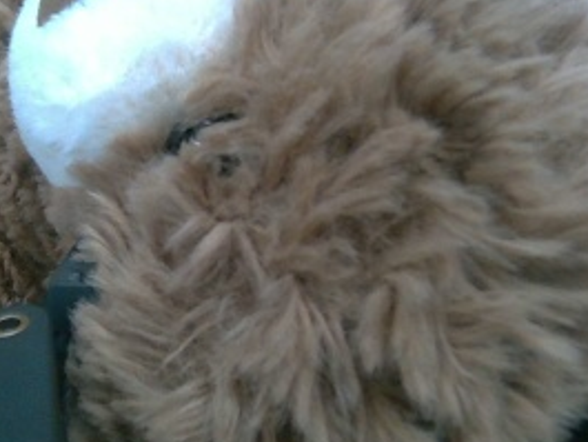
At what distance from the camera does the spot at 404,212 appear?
6.6 cm
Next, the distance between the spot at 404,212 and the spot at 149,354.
4.0 cm
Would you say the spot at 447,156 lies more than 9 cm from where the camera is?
no
